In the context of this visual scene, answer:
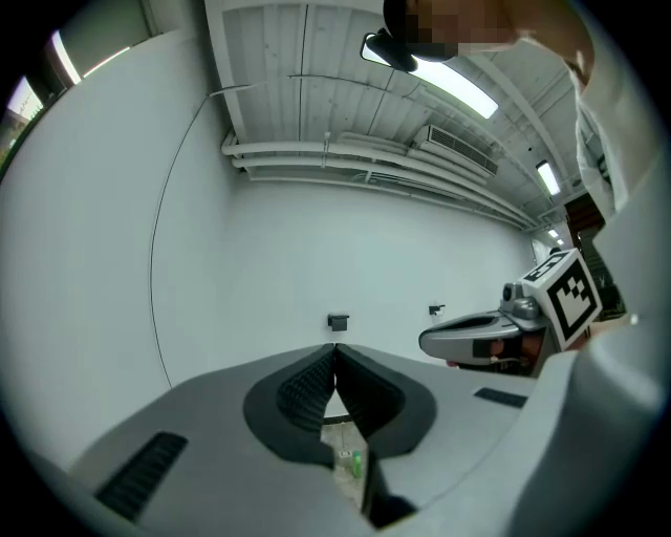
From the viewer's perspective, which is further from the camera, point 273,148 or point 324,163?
point 324,163

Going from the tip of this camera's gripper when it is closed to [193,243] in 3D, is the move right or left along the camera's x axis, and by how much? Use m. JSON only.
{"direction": "left", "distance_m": 1.035}

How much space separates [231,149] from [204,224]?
740 mm

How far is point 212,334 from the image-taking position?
112.3 cm

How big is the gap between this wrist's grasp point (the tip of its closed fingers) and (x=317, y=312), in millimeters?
1349

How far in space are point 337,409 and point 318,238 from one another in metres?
1.702

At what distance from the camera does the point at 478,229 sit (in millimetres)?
1975

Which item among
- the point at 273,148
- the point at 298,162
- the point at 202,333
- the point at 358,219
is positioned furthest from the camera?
the point at 358,219

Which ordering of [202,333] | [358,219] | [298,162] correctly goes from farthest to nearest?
[358,219] → [298,162] → [202,333]

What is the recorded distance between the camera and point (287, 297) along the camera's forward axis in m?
1.396

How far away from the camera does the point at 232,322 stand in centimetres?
126.9

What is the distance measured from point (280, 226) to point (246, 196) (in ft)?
1.854

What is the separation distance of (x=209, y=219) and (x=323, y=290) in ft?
3.939

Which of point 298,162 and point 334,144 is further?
point 298,162

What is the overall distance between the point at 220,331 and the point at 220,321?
99 mm

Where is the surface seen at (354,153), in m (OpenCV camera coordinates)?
(0.203, -1.058, 1.276)

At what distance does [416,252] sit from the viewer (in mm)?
1686

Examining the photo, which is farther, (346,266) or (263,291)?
(346,266)

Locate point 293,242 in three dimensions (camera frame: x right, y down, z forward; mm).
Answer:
(-392, -242, 1511)

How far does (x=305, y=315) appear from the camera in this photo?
1.383 m

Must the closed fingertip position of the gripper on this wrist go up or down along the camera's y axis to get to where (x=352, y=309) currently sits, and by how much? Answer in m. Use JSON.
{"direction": "down", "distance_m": 0.347}

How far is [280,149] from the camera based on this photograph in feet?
3.907

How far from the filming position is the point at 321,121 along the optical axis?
125.5cm

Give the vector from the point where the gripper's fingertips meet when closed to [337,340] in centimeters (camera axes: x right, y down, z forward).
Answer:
(2.9, 61.6, 126.2)

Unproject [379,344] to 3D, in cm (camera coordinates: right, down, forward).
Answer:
(44.6, 74.9, 141.2)

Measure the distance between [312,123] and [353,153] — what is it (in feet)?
1.878

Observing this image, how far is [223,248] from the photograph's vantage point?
140.2 centimetres
